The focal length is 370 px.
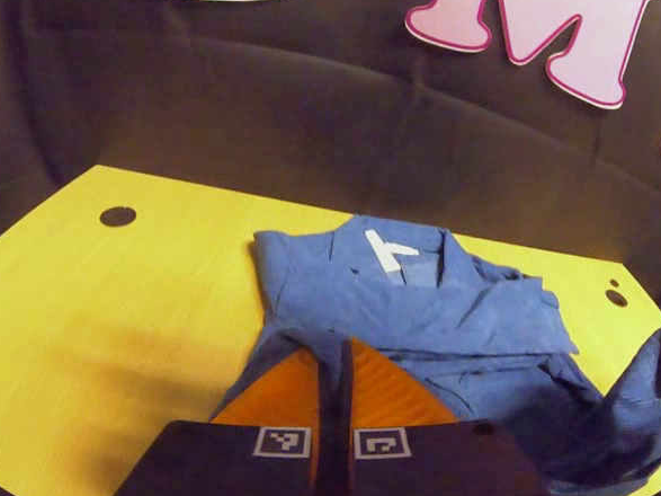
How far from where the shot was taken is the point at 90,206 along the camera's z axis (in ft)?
1.519

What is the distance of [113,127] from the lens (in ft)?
1.567

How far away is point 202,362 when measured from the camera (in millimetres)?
304

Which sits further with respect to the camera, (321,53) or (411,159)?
(411,159)

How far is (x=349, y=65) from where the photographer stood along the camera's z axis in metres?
0.406

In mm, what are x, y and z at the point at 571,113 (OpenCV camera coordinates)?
(365, -222, 417)

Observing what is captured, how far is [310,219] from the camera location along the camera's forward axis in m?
0.549

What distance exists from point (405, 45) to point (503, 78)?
0.146m

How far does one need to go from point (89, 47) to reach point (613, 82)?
0.802m

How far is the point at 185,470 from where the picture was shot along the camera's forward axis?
6.6cm

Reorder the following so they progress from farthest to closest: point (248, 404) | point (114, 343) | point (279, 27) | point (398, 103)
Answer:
point (398, 103)
point (279, 27)
point (114, 343)
point (248, 404)

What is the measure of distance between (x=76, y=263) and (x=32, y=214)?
0.542 feet

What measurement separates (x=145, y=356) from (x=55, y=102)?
51.1 centimetres

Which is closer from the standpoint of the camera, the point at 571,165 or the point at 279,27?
the point at 279,27

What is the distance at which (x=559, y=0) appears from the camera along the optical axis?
29.8 cm

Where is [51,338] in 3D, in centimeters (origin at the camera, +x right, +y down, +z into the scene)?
(-27.7, 11.0, 26.8)

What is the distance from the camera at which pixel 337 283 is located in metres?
0.396

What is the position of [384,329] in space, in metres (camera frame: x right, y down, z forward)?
(0.054, 0.095, 0.354)

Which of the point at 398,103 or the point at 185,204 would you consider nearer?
the point at 398,103

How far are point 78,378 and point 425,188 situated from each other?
535mm

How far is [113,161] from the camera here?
1.733 feet

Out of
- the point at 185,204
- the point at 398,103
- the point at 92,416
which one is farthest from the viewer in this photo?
the point at 185,204

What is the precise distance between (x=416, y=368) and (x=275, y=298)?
16.1 centimetres
